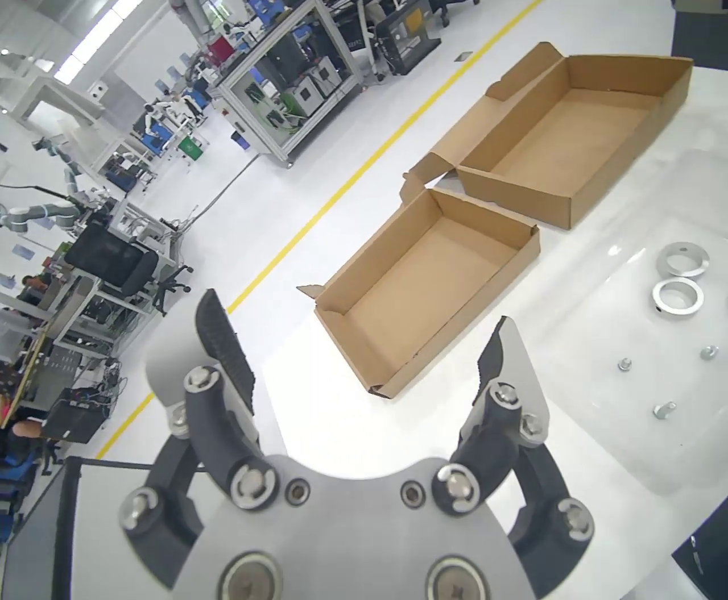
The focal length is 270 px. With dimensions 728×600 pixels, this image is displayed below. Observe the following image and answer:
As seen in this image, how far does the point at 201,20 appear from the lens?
81.29 inches

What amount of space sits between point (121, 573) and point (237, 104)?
285.5cm

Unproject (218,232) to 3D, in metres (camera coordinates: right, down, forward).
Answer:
(-1.468, -0.763, 2.881)

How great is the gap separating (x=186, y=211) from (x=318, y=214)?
9.216 ft

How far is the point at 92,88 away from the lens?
443.5 cm

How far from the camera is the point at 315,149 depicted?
252.2cm

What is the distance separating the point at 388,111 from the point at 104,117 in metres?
6.05

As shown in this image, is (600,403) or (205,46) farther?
(205,46)

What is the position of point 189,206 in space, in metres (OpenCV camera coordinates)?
(-2.371, -1.396, 3.813)

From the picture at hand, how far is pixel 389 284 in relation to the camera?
534 millimetres

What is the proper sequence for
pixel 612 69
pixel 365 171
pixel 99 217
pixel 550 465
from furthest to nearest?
pixel 99 217 → pixel 365 171 → pixel 612 69 → pixel 550 465

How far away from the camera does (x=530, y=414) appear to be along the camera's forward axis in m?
0.08

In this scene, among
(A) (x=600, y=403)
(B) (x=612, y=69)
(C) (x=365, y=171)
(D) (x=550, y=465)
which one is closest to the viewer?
(D) (x=550, y=465)

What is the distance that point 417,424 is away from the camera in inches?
15.25

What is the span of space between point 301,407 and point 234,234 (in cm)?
254.2

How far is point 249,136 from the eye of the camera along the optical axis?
255.0 cm

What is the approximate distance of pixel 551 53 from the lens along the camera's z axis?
0.48m

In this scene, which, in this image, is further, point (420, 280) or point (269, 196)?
point (269, 196)

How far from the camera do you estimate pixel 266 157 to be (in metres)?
3.08

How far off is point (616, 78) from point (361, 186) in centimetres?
161.4

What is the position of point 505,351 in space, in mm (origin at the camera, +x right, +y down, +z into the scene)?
(56, 18, 99)

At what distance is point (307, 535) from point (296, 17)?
10.500 ft

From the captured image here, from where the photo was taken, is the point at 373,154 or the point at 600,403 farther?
the point at 373,154
